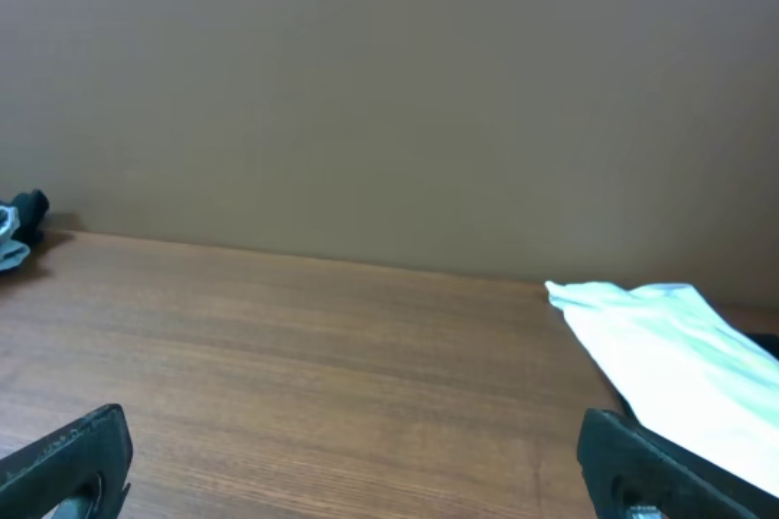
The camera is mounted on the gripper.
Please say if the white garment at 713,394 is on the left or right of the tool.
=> right
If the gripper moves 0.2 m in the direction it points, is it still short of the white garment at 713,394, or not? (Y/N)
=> Y
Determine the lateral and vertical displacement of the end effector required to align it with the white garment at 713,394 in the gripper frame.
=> right 0.292 m, down 0.195 m
